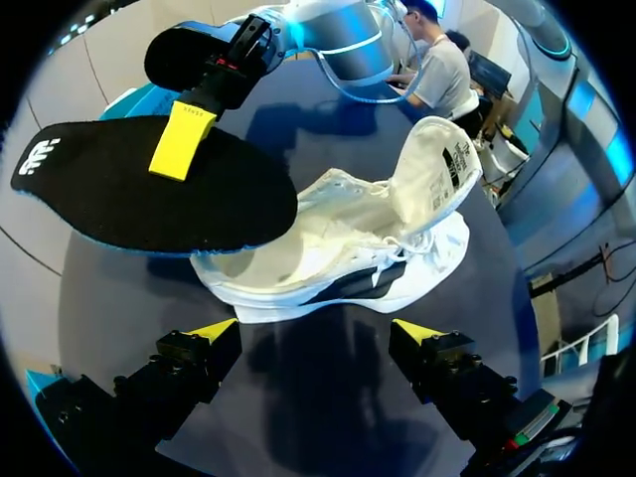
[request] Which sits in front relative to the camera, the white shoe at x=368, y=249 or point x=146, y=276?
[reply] white shoe at x=368, y=249
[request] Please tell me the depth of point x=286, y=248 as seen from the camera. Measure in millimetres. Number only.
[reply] 201
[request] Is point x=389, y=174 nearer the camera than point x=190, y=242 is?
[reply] no
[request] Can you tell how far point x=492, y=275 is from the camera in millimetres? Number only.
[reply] 231
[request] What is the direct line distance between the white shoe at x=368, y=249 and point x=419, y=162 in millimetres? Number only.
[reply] 75
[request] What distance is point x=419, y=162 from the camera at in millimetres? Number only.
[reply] 130
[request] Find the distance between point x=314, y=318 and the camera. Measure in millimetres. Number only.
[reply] 213
